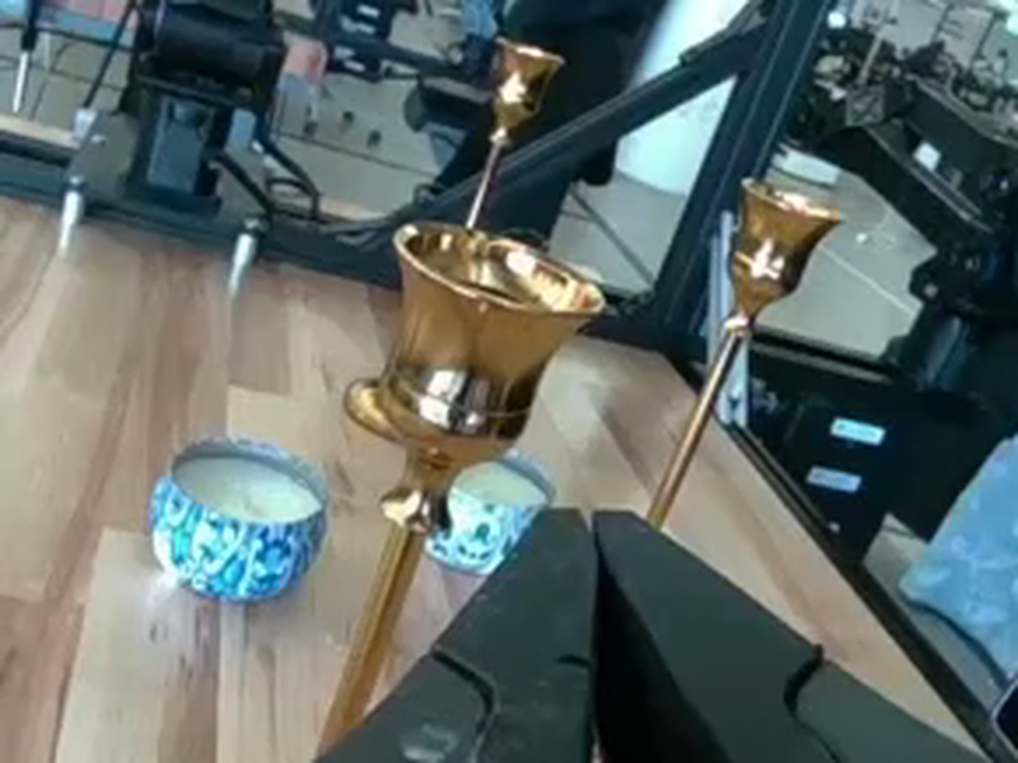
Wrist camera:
**Question:** Determine the physical width of the blue-and-white patterned ceramic bowl located at (232, 551).
**Answer:** 5.9 centimeters.

**Question:** Which is further into the scene, the candlestick located at (781, 232) or the blue-and-white patterned ceramic bowl located at (232, 551)?
**Answer:** The blue-and-white patterned ceramic bowl.

